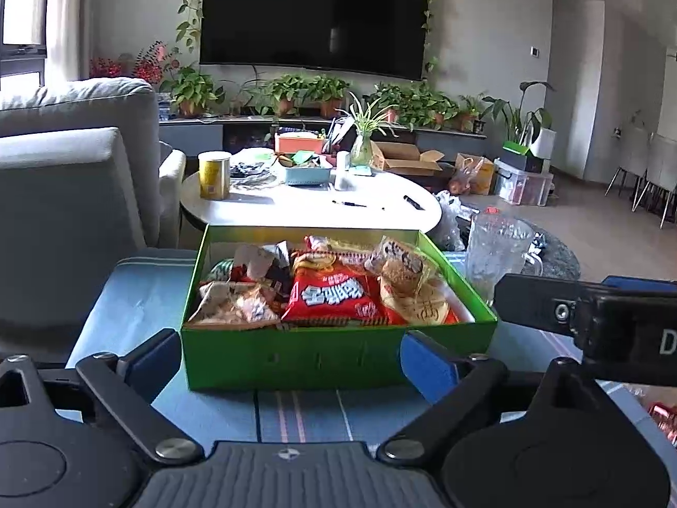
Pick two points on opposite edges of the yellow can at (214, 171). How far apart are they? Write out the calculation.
Actual span ≈ 12.7 cm
Edge pixels: (214, 151), (214, 199)
Span in the image = 199 - 151 = 48 px
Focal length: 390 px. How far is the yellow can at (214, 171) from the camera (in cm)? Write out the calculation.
Distance = focal length · actual span / span in the image = 390 · 12.7 / 48 = 103.2 cm
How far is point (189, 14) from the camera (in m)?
2.120
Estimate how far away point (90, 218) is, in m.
0.530
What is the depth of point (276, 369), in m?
0.305
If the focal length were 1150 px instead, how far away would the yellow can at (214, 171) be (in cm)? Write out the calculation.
Distance = focal length · actual span / span in the image = 1150 · 12.7 / 48 = 304.3 cm
